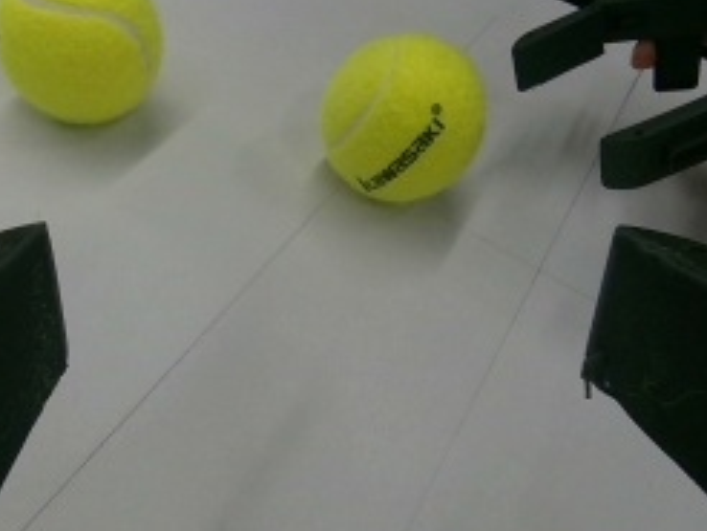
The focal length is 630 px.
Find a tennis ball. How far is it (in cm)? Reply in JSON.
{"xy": [403, 104], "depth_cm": 22.7}
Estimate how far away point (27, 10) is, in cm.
22.6
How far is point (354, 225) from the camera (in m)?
0.27
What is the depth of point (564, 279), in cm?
26.8
